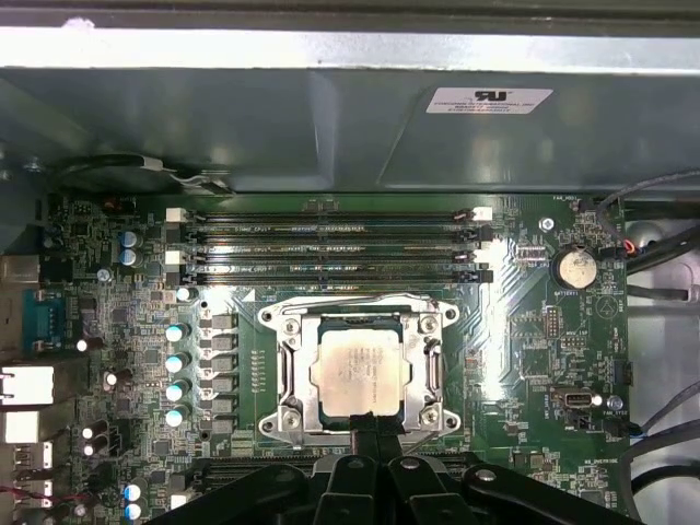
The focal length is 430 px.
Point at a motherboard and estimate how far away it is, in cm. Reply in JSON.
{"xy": [212, 334], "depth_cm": 22.2}
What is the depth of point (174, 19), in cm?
7.5
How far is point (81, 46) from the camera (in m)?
0.074
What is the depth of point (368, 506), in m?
0.089
